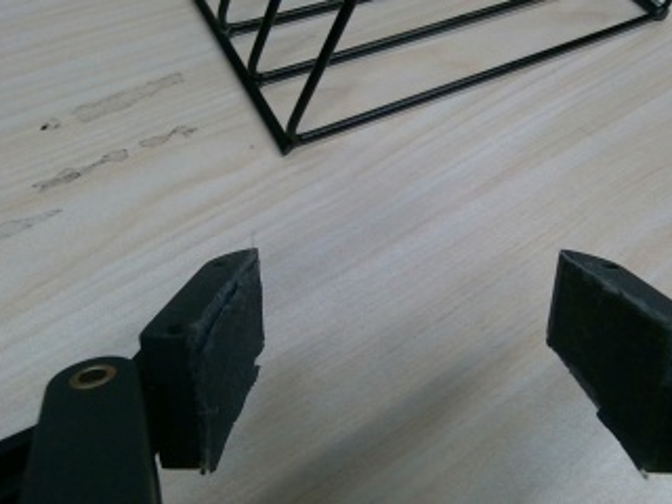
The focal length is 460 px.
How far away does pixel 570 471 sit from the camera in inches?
4.49

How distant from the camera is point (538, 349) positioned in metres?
0.129

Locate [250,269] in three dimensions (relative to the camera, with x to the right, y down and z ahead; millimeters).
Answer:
(-16, 3, 90)

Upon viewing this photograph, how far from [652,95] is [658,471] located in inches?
6.70

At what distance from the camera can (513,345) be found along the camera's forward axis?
130mm

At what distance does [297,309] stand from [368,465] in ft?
0.152

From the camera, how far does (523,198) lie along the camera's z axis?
15.4cm

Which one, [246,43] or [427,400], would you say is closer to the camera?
[427,400]

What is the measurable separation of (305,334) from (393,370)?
0.088 feet

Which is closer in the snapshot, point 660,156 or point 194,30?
point 660,156

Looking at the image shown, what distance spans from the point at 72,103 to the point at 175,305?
0.131 metres

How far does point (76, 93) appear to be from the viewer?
0.171m

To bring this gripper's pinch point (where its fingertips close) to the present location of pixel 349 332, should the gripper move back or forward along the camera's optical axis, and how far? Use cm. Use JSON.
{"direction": "forward", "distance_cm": 1.8}

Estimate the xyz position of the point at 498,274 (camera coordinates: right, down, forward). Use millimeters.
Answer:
(51, 7, 141)

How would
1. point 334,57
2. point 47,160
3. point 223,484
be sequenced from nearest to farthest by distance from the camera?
point 223,484, point 47,160, point 334,57

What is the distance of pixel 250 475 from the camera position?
114 mm

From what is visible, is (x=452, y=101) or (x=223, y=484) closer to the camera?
(x=223, y=484)

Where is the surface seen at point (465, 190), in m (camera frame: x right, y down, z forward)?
(0.045, -0.021, 0.155)

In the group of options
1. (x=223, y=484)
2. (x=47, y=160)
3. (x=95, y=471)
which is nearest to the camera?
(x=95, y=471)

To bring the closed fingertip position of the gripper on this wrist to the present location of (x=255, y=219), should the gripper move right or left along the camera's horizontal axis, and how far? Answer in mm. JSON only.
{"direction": "left", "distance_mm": 43}

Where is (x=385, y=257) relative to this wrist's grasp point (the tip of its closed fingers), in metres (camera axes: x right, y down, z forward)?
(-0.002, -0.006, 0.030)

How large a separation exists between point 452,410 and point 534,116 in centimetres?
11.8

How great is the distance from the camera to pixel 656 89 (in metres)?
0.182

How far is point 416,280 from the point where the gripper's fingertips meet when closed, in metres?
0.028

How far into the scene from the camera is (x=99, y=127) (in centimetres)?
16.4

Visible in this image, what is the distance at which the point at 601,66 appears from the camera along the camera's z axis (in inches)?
7.38
